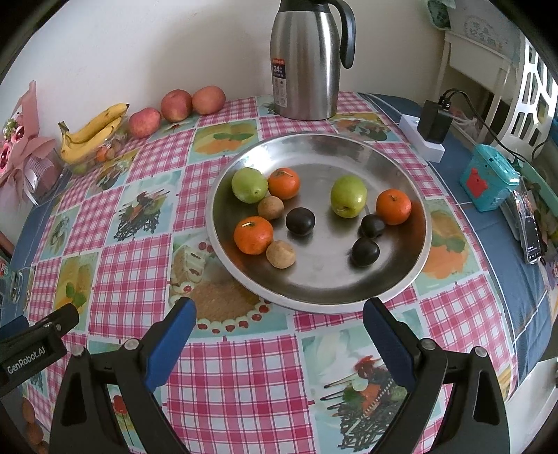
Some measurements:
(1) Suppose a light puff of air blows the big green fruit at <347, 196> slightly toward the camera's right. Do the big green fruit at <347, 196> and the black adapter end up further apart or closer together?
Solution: closer together
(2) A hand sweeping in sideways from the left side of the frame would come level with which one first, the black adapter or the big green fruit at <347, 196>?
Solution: the big green fruit
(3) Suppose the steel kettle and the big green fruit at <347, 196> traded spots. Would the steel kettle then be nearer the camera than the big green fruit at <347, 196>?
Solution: yes
